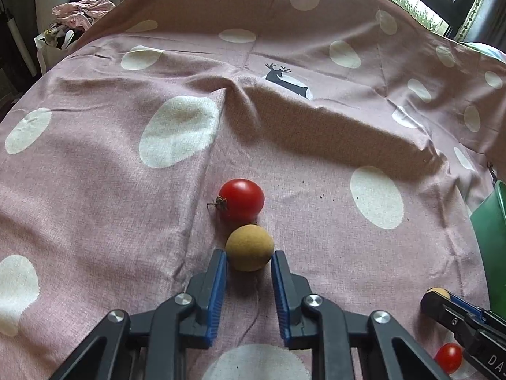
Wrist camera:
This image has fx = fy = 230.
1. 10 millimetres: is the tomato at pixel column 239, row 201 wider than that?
Yes
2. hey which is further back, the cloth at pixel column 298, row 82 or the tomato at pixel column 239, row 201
cloth
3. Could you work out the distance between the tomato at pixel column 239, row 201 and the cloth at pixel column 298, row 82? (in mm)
218
